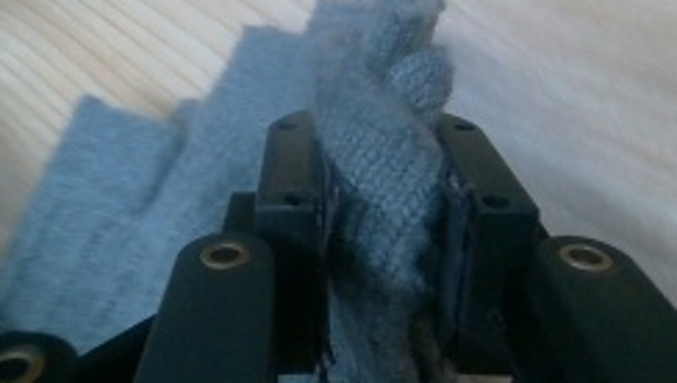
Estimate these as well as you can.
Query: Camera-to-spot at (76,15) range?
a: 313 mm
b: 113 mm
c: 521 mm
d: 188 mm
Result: d
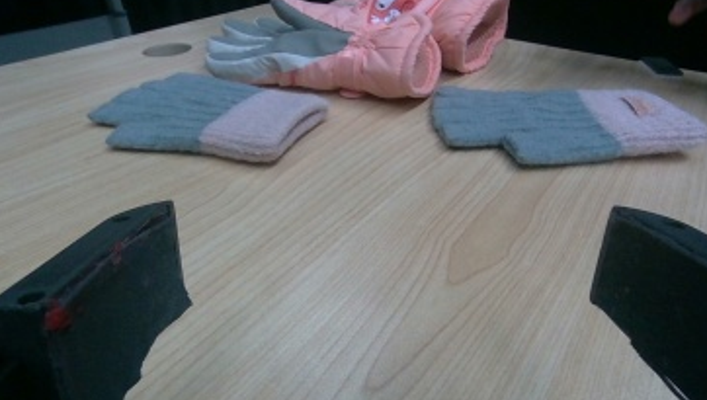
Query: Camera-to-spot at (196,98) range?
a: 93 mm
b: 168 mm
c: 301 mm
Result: c
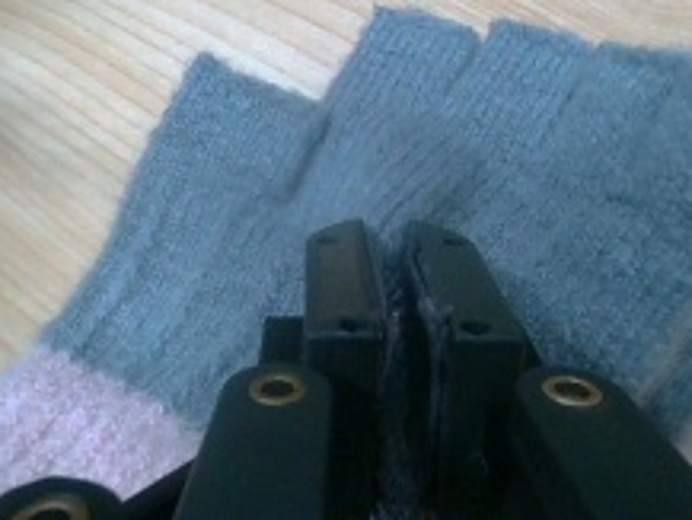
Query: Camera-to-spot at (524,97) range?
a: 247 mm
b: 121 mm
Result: b
